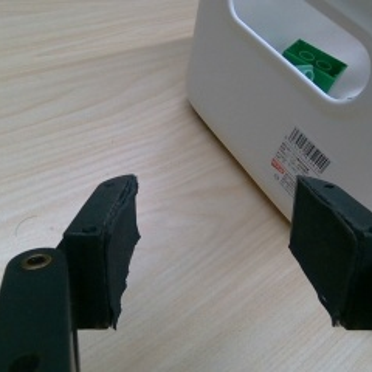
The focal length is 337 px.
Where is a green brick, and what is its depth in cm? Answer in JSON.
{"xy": [313, 62], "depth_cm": 27.6}
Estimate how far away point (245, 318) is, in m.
0.167
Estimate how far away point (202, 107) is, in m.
0.227
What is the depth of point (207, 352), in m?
0.154
